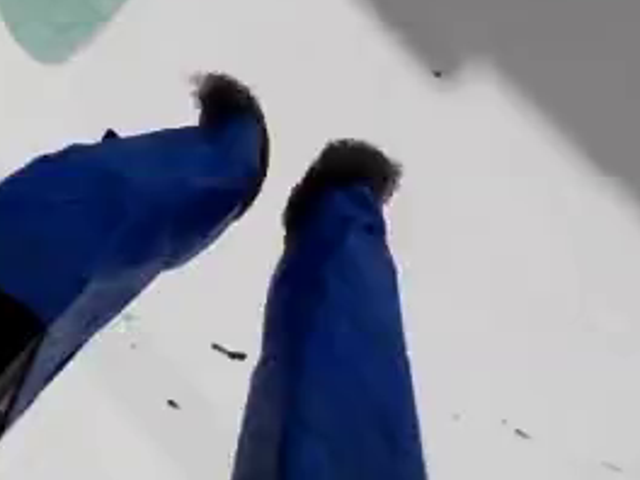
**Question:** Camera-to-point at x=454, y=323 range?
A: 5.2 inches
B: 1.4 inches
C: 2.7 inches
D: 10.0 inches
**Answer:** D

**Question:** Seen from the camera, which is farther off, the point at x=629, y=30 or the point at x=282, y=207?
A: the point at x=282, y=207
B: the point at x=629, y=30
**Answer:** A

**Question:** depth of the point at x=575, y=408
A: 5.1 inches
B: 18.6 inches
C: 9.7 inches
D: 35.5 inches
**Answer:** C

**Question:** What's the z-distance of the point at x=144, y=120 from the camera?
A: 11.0 inches
B: 23.5 inches
**Answer:** A

**Question:** What distance separates the point at x=624, y=202 from the camera?
A: 8.7 inches
B: 14.8 inches
**Answer:** A

